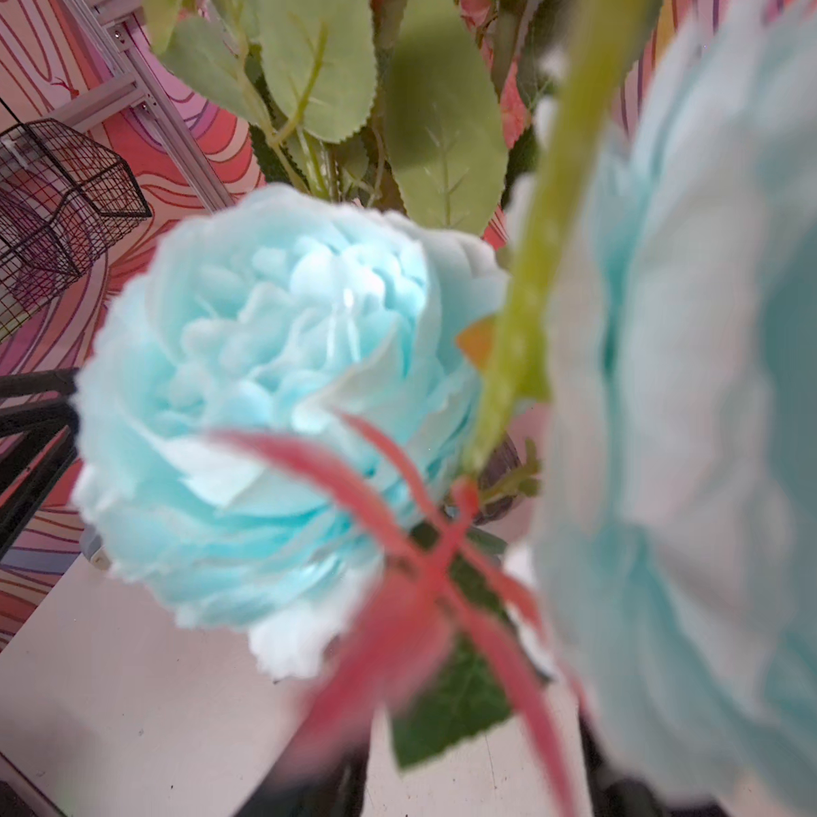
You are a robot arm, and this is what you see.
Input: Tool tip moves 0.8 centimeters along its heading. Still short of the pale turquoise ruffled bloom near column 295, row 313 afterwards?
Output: Yes.
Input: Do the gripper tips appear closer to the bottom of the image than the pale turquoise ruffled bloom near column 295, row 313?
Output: Yes.
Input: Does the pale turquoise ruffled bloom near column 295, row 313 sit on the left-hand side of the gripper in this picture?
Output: Yes.
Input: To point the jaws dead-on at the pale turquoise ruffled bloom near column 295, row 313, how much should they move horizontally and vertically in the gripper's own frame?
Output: Left 3.3 centimeters and up 6.5 centimeters.
